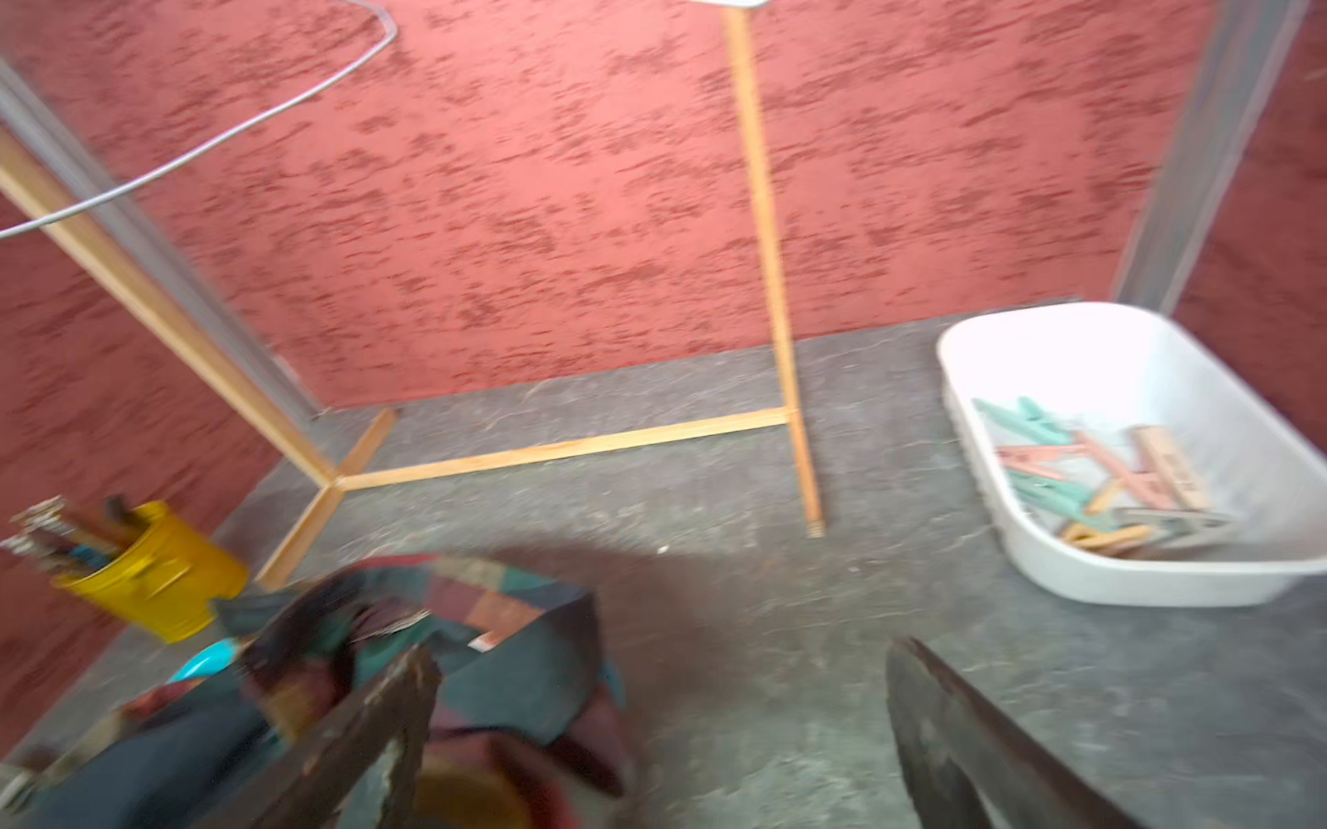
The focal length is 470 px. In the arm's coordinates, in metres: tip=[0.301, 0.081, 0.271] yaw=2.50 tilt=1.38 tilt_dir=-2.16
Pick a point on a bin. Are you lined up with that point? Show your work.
Bin: pixel (1149, 580)
Where the gripper would land, going straight down: below the picture
Offset right in the picture ~ 0.236 m
Offset up in the picture ~ 0.114 m
Picture right, in the arm's axes = (cos(yaw), sin(yaw)) = (cos(2.50), sin(2.50)) = (-0.801, 0.598)
Picture up, in the arm's axes = (-sin(yaw), cos(yaw)) = (-0.598, -0.801)
Move = offset right * picture right + offset up * picture up = 0.236 * (-0.801, 0.598) + 0.114 * (-0.598, -0.801) = (-0.257, 0.050) m
New position = tip + move = (0.301, 0.081) + (-0.257, 0.050) = (0.044, 0.131) m
Length of the move = sqrt((-0.257)**2 + 0.050**2) = 0.262 m
Lined up (within 0.02 m)? 0.262 >= 0.02, so no
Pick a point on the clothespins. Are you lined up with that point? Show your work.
Clothespins: pixel (1123, 472)
Where the gripper would land, going straight down: below the picture
Offset right in the picture ~ 0.295 m
Offset up in the picture ~ 0.207 m
Picture right, in the arm's axes = (cos(yaw), sin(yaw)) = (cos(2.50), sin(2.50)) = (-0.801, 0.598)
Picture up, in the arm's axes = (-sin(yaw), cos(yaw)) = (-0.598, -0.801)
Move = offset right * picture right + offset up * picture up = 0.295 * (-0.801, 0.598) + 0.207 * (-0.598, -0.801) = (-0.360, 0.011) m
New position = tip + move = (0.301, 0.081) + (-0.360, 0.011) = (-0.059, 0.092) m
Length of the move = sqrt((-0.360)**2 + 0.011**2) = 0.360 m
Lined up (within 0.02 m)? 0.360 >= 0.02, so no
